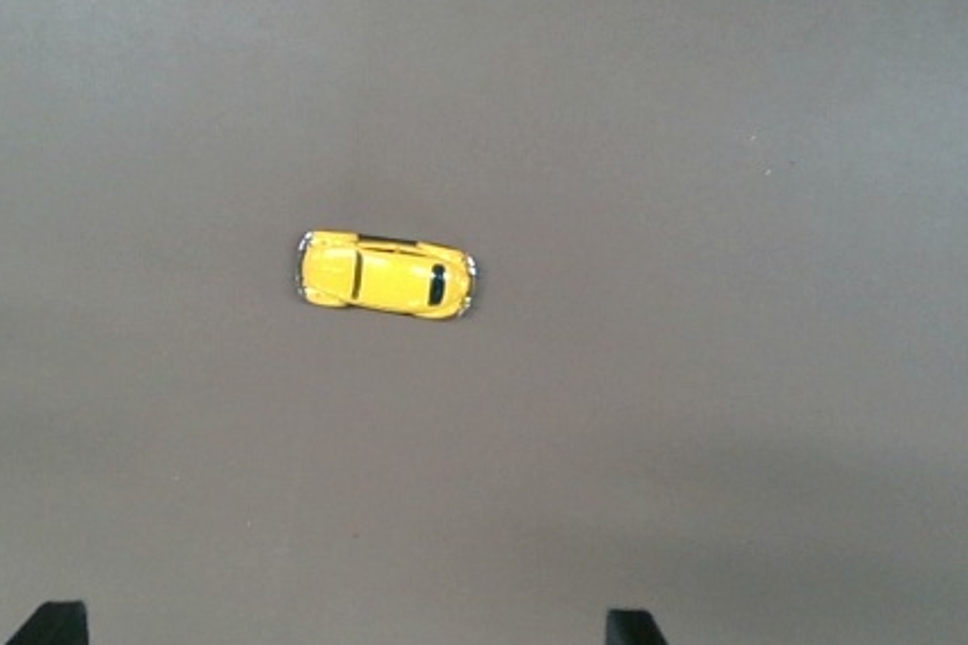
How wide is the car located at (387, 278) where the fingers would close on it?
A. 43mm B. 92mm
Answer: A
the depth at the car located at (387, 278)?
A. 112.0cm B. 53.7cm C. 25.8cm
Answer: B
